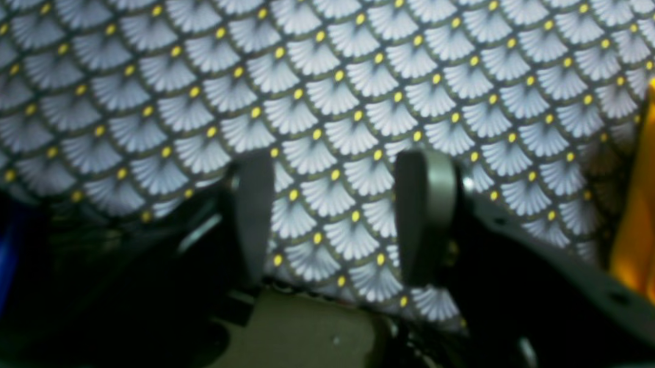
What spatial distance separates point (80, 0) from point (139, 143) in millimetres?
94

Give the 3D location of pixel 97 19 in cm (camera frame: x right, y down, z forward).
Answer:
(-13.7, -9.8, 20.2)

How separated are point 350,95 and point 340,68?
18mm

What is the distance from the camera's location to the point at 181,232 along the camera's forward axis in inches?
2.93

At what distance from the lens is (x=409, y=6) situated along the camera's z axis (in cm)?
21.3

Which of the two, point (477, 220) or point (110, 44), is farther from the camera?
point (110, 44)

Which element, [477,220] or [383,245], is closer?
[477,220]

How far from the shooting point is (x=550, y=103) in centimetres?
21.1

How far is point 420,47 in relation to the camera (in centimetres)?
21.1

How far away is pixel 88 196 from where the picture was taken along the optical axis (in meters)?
0.191

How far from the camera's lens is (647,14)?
221 millimetres

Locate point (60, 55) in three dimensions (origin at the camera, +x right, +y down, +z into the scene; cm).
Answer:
(-15.7, -7.6, 19.9)

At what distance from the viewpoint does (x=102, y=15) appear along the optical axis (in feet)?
0.664

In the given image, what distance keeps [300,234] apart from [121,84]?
0.138 metres

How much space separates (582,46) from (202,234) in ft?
0.862

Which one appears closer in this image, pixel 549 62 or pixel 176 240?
pixel 176 240

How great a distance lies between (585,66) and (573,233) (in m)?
0.110

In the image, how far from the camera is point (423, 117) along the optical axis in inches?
8.17

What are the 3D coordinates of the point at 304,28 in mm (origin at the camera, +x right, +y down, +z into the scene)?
(-14, -97, 208)

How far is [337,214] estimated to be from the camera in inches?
7.80

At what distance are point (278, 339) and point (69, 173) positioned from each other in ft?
3.033
